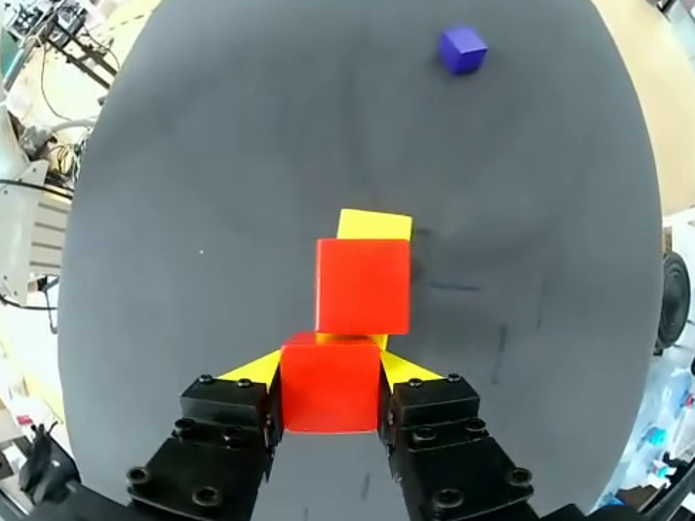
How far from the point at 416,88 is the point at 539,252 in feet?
0.55

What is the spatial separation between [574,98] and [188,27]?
447 millimetres

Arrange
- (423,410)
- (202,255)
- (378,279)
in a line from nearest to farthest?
(423,410)
(378,279)
(202,255)

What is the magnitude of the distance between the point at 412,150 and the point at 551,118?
5.75 inches

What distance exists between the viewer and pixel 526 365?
0.642ft

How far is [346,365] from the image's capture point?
0.287 ft

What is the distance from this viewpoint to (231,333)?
0.22 meters

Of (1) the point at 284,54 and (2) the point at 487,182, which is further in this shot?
(1) the point at 284,54

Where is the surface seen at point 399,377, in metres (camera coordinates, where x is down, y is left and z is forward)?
(0.034, -0.015, 0.083)

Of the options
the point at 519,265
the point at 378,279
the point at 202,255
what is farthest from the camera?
the point at 202,255

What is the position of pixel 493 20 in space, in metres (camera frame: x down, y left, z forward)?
(-0.255, -0.161, 0.218)

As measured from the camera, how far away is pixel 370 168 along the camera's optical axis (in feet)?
0.71

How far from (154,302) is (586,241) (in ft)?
1.24

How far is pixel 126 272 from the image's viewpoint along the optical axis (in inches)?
9.01

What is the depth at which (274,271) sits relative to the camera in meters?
0.22

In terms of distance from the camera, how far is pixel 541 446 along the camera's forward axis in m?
0.19

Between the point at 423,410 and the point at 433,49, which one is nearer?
the point at 423,410

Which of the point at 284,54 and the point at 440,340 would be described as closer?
the point at 440,340

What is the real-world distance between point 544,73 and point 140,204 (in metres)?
0.42

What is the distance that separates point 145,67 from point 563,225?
0.47 meters

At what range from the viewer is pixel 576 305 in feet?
0.64

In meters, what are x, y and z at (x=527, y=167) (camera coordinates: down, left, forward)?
(-0.074, -0.148, 0.206)

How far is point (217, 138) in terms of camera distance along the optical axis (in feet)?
0.75
